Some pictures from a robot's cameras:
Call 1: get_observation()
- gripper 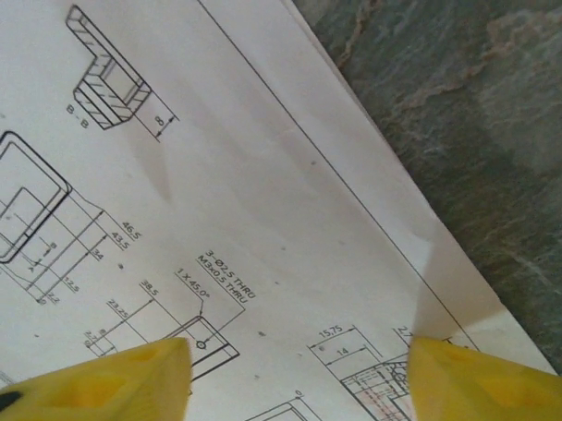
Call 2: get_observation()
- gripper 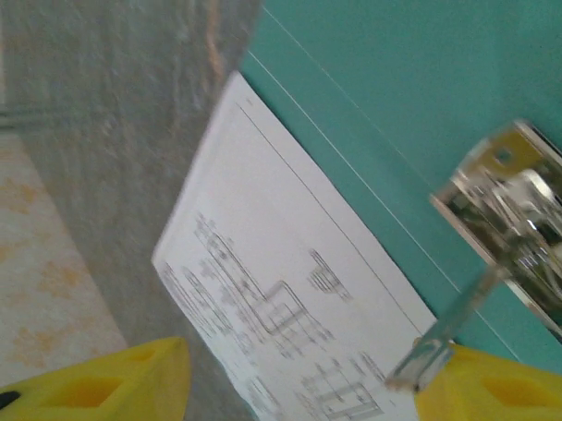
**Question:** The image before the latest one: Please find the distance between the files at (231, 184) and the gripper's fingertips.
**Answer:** about 0.047 m

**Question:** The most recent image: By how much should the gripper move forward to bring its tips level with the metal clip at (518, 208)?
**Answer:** about 0.030 m

